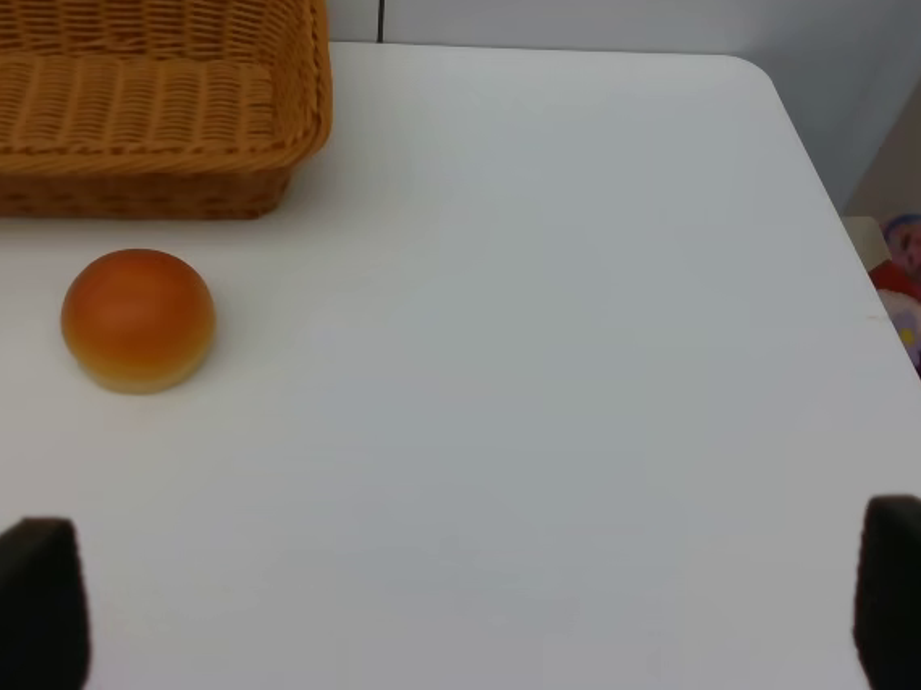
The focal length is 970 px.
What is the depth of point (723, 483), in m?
0.44
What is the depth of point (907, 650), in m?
0.11
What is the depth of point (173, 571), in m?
0.39
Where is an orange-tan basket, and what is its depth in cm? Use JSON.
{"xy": [100, 94], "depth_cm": 59.1}
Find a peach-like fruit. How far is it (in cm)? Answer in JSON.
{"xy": [139, 319], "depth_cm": 42.2}
